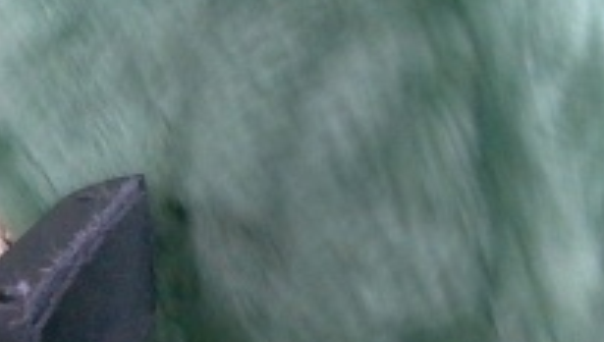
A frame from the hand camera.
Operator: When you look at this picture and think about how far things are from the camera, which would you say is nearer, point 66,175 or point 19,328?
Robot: point 19,328
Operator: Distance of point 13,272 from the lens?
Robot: about 7.1 centimetres
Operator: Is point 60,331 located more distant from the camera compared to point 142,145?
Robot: no
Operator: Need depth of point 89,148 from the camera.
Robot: about 11.3 centimetres
